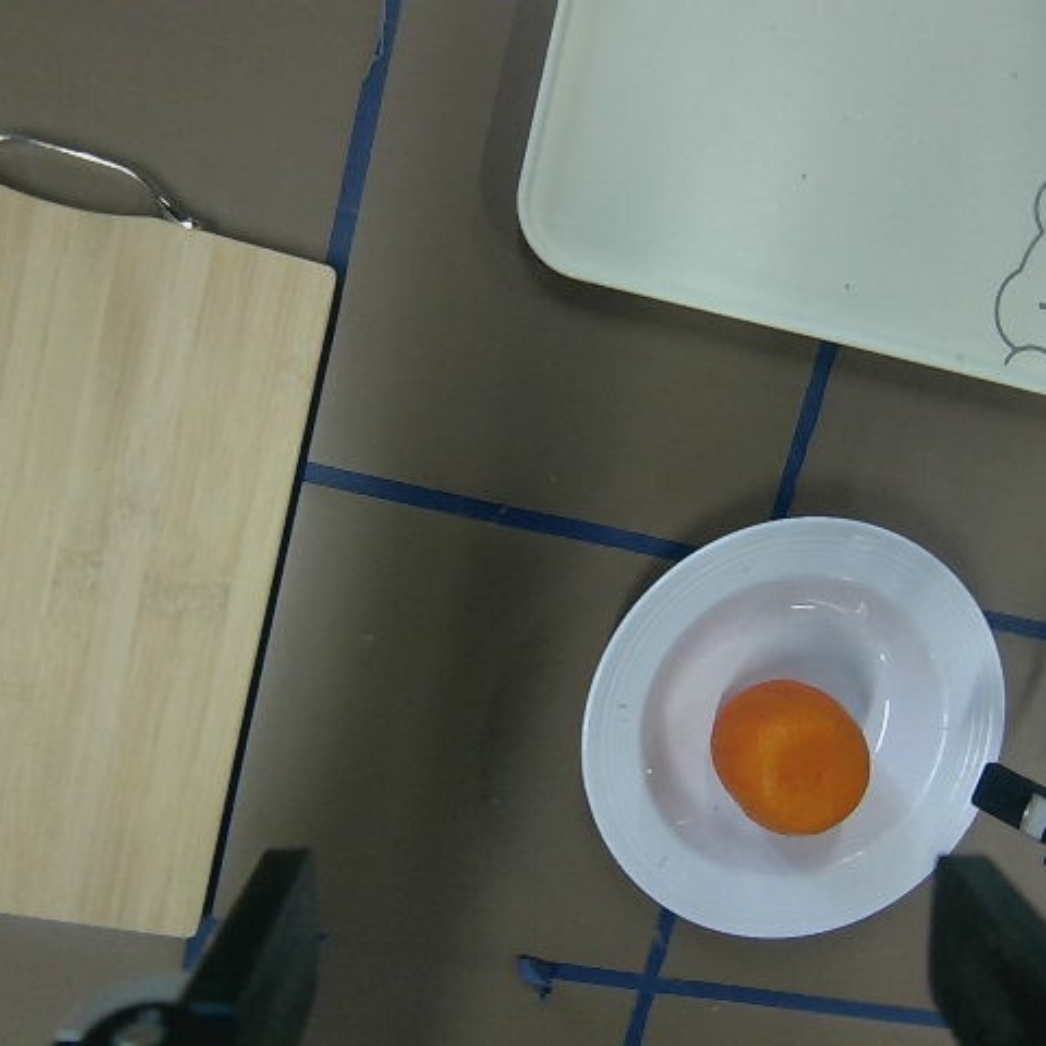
Operator: Let's figure out how wide the orange at column 787, row 746 is. [centimeters]
Robot: Approx. 7.0 cm.
Operator: Not the length, the width: how wide is the round white plate at column 837, row 604, in centimeters?
Robot: Approx. 22.4 cm.
Operator: What is the true 3D distance from the orange at column 787, row 746 to the round white plate at column 837, row 604, in centimeters?
Robot: Approx. 8.6 cm.
